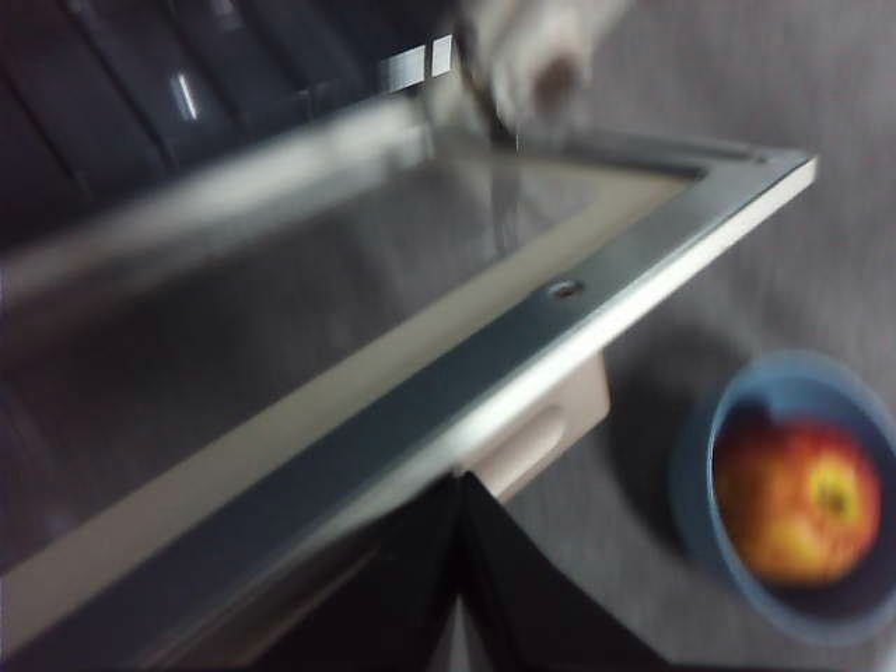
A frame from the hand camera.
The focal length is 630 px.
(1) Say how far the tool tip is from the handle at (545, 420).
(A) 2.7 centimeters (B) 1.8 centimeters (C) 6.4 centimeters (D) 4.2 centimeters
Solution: D
